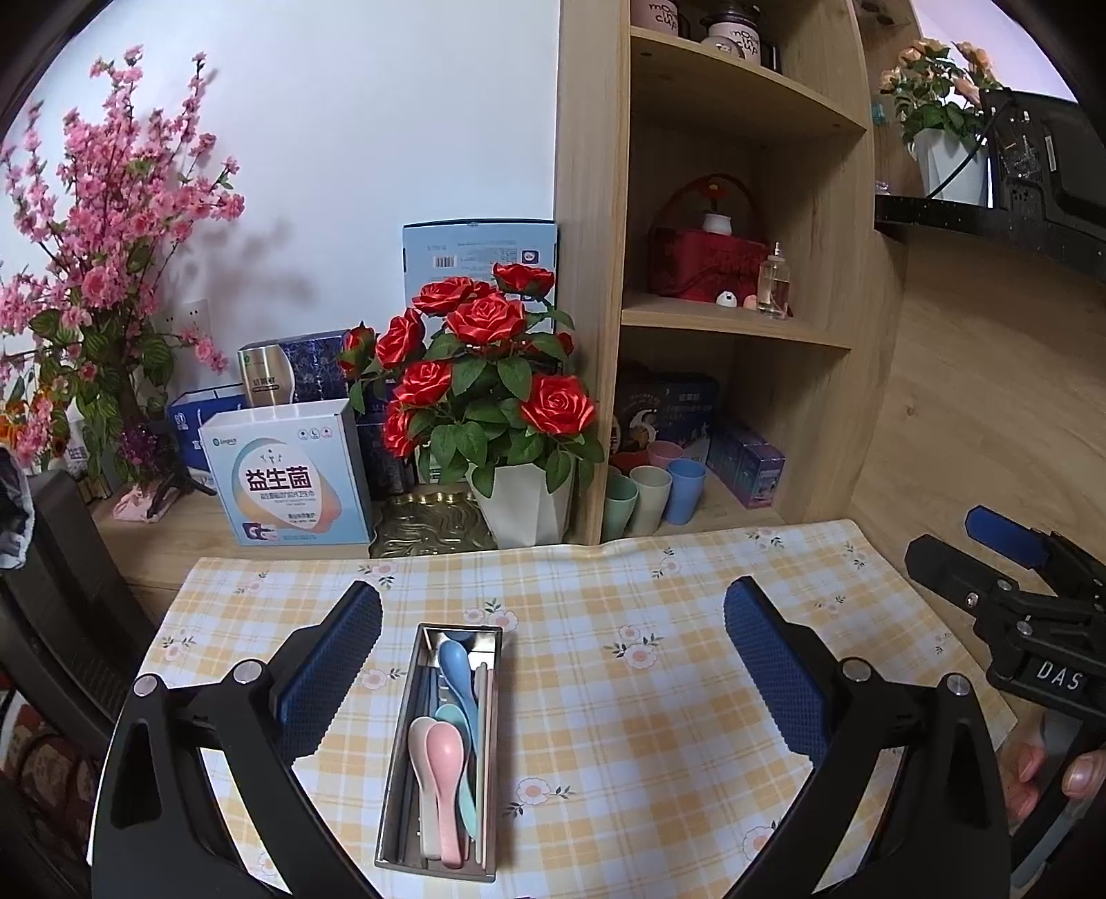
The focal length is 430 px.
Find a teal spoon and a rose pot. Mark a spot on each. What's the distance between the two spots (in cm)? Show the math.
Teal spoon: at (447, 713), depth ≈ 36.0 cm
Rose pot: at (520, 513), depth ≈ 58.5 cm
Offset in the image plane ≈ 18.7 cm
Depth offset = 58.5 - 36.0 = 22.5 cm
Total distance = √(offset in the image plane² + depth offset²) = √(18.7² + 22.5²) = 29.3 cm
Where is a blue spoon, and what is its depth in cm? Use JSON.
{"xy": [451, 653], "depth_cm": 43.2}
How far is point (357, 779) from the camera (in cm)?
29.2
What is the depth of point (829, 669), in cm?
6.6
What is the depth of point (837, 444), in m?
0.620
